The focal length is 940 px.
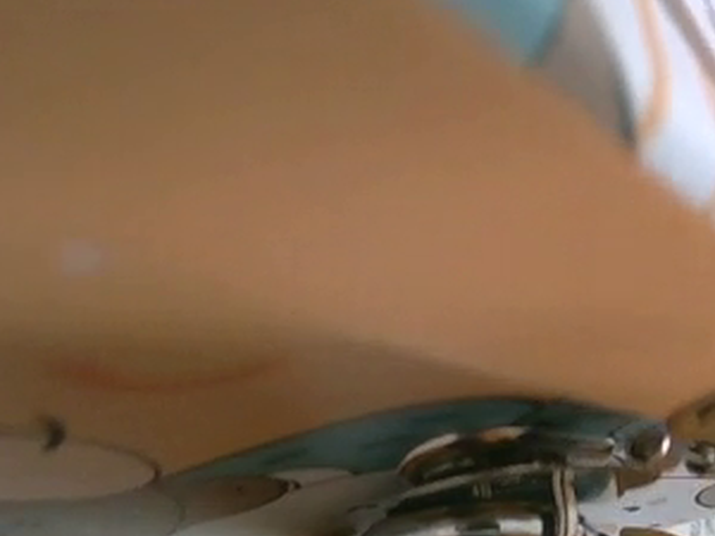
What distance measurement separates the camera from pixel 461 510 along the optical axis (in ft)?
0.266

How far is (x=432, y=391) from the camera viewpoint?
0.067 meters

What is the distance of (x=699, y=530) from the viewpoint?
0.347 m

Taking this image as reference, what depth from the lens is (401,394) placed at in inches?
2.66

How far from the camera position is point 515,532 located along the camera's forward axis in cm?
7.8
